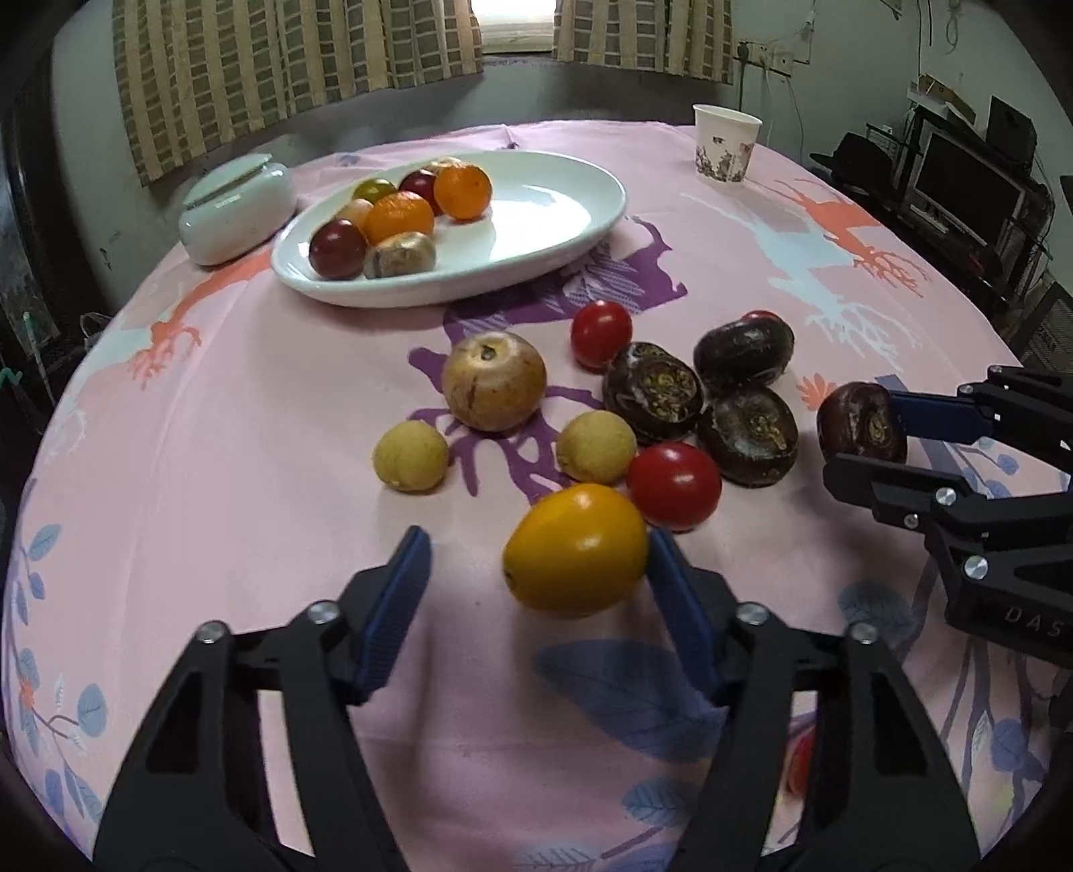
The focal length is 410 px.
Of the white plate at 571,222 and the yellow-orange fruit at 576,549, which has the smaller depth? I'd say the yellow-orange fruit.
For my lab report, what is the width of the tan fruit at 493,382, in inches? It's about 1.6 inches across.
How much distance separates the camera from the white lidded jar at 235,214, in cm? Around 27.2 centimeters.
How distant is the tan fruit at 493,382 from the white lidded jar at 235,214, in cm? approx 34.8 centimeters
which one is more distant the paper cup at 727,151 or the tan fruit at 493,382 My answer is the paper cup.
